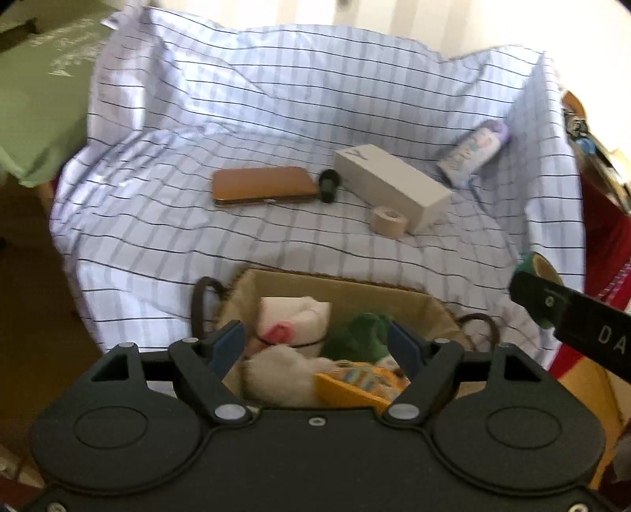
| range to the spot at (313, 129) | 59.1 centimeters |
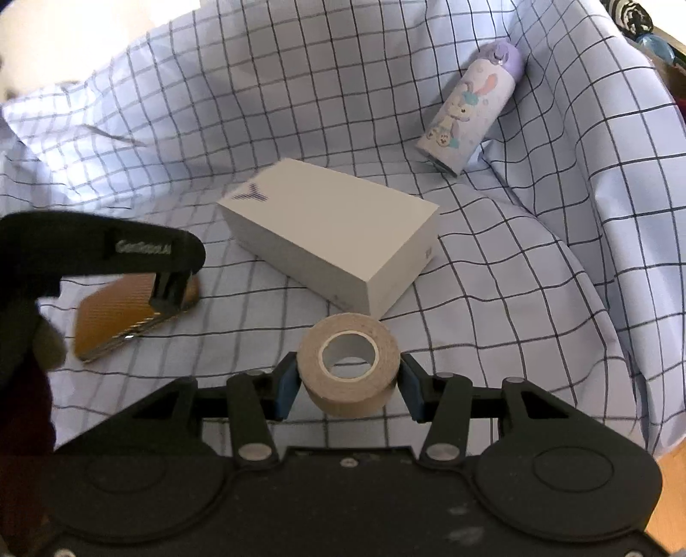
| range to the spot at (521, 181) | 30.8 centimeters |
